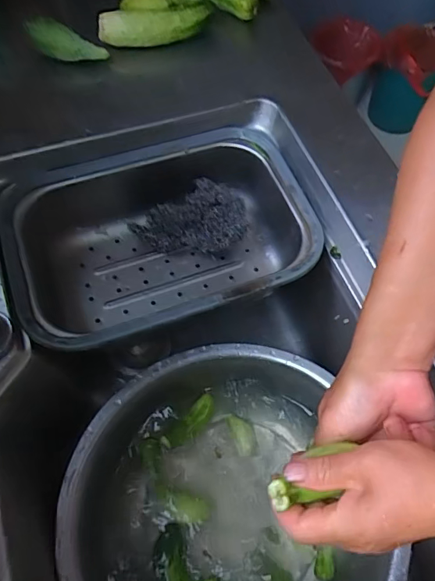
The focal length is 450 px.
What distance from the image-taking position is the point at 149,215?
563 mm

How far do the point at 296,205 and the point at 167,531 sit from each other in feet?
1.274

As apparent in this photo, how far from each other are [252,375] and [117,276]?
0.209 metres

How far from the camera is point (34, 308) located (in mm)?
452

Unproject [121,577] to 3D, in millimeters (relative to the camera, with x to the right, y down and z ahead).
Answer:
(-99, 295, 460)

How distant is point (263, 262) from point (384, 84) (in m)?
1.355

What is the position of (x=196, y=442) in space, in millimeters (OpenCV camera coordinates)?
(-25, 180, 534)

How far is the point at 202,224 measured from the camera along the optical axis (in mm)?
569

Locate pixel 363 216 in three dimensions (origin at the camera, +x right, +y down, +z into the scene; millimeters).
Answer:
(155, -78, 479)

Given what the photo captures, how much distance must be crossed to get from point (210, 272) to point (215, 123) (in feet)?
0.600

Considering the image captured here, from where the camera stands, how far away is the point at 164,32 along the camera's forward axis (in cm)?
59.6

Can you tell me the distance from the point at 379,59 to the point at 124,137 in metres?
1.372

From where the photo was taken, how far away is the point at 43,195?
1.749 ft

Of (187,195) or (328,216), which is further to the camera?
(187,195)

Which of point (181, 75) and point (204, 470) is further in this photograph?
point (181, 75)

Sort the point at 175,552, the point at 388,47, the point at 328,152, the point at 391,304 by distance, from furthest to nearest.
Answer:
the point at 388,47 → the point at 328,152 → the point at 175,552 → the point at 391,304

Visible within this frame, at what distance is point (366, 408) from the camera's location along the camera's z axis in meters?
0.326

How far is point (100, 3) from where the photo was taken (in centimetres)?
71.1

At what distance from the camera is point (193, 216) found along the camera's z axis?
0.566m

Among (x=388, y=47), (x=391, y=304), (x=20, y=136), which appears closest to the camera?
(x=391, y=304)

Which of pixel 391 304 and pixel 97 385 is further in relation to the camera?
pixel 97 385

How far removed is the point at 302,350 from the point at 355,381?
31.0 cm

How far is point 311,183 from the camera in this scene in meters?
0.526
